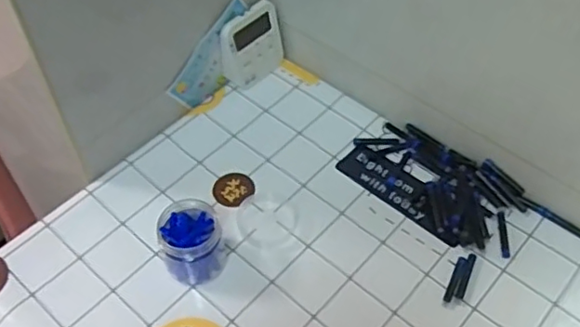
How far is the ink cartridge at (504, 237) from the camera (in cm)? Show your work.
Edge pixels: (500, 211), (506, 258)
Real size ≈ 4.4 cm
Size in pixels = √((506 - 500)² + (258 - 211)²) = 47 px
Focal length ≈ 610 px
Distance = focal length × real size / size in pixels = 610 × 4.4 / 47 = 57.1 cm
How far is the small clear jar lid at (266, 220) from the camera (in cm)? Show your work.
Edge pixels: (236, 220), (296, 220)
Real size ≈ 5.6 cm
Size in pixels = 296 - 236 = 60 px
Distance = focal length × real size / size in pixels = 610 × 5.6 / 60 = 56.9 cm
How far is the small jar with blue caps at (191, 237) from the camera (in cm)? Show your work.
Edge pixels: (191, 199), (192, 286)
Real size ≈ 7.3 cm
Size in pixels = √((192 - 191)² + (286 - 199)²) = 87 px
Distance = focal length × real size / size in pixels = 610 × 7.3 / 87 = 51.2 cm
